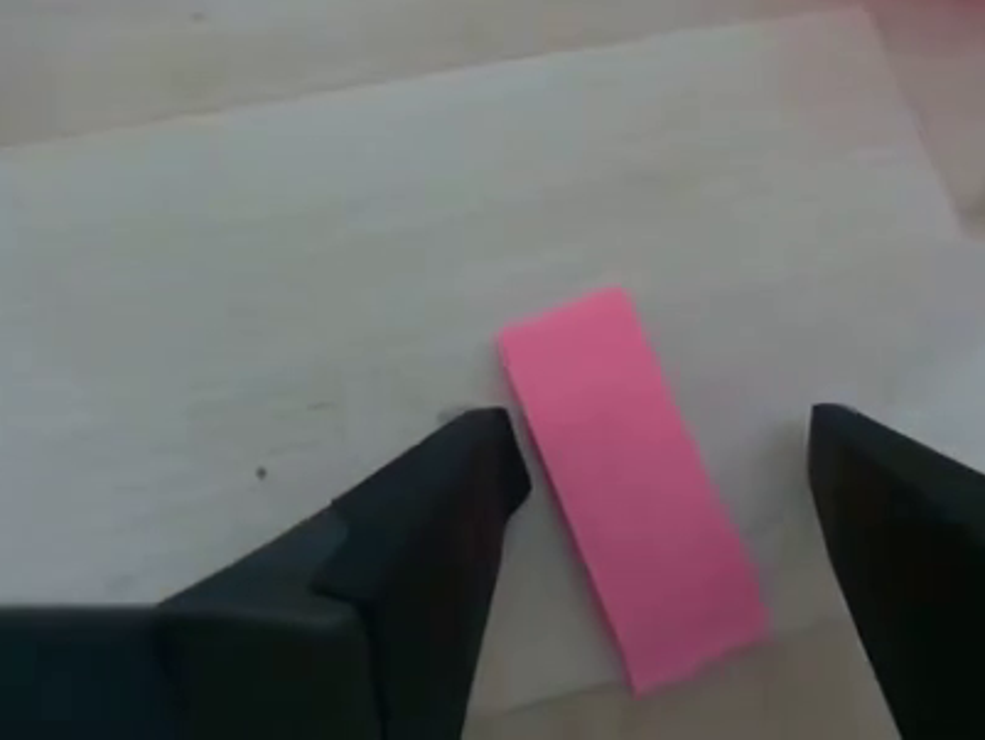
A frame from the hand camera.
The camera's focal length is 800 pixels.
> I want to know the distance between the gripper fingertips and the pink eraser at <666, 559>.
My estimate: 2.0 cm.
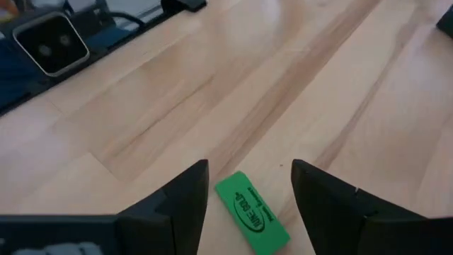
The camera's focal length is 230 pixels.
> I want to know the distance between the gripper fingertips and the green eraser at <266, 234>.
My estimate: 3.8 cm.
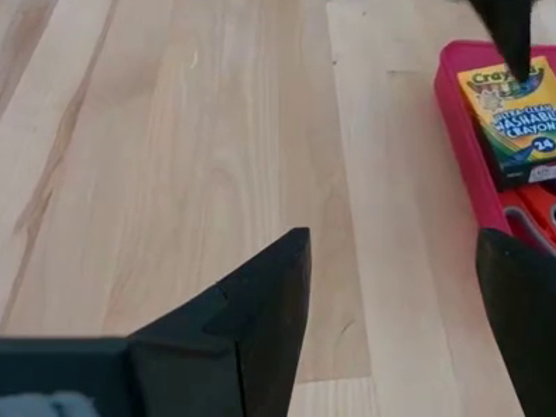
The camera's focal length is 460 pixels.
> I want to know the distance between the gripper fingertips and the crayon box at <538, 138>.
My estimate: 24.0 cm.
